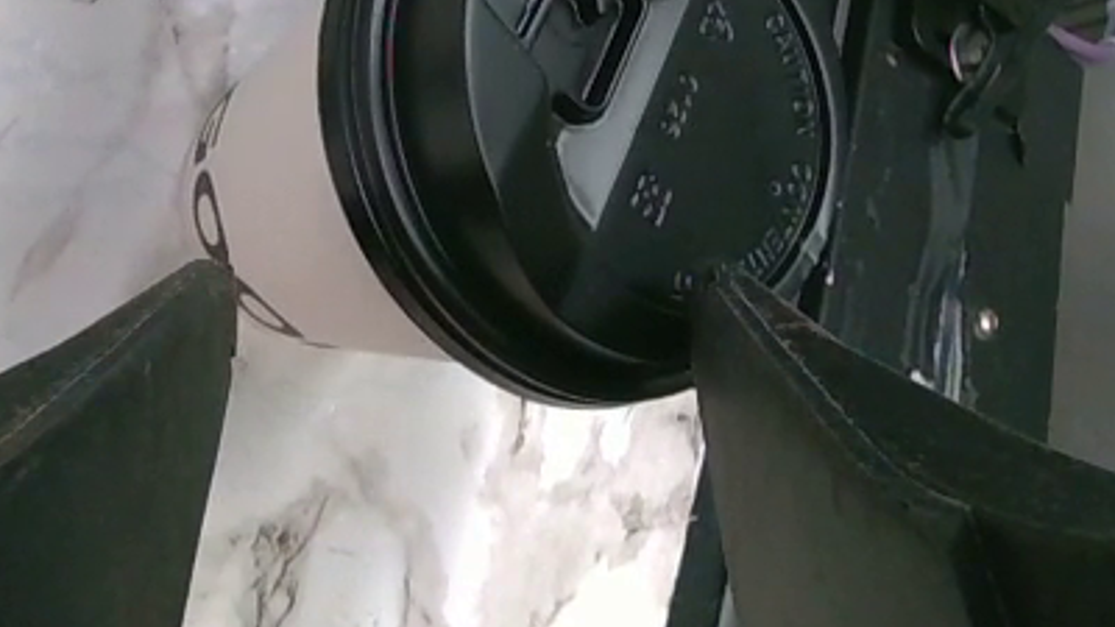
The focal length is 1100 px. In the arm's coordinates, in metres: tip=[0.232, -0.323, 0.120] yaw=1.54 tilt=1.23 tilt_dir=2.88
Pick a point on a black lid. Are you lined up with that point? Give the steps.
Black lid: pixel (581, 104)
Where the gripper would land if lowered vertically: (457, 290)
Offset right in the image ≈ 0.008 m
Offset up in the image ≈ 0.023 m
Image right, in the arm's axes = (cos(yaw), sin(yaw)) = (cos(1.54), sin(1.54)) = (0.031, 1.000)
Image up, in the arm's axes = (-sin(yaw), cos(yaw)) = (-1.000, 0.031)
Move = offset right · image right + offset up · image up = 0.008 · (0.031, 1.000) + 0.023 · (-1.000, 0.031) = (-0.023, 0.009) m
Target = tip + move = (0.232, -0.323) + (-0.023, 0.009) = (0.209, -0.314) m
Length of the move = √((-0.023)² + 0.009²) = 0.025 m
Lined up (within 0.02 m)? 0.025 ≥ 0.02, so no
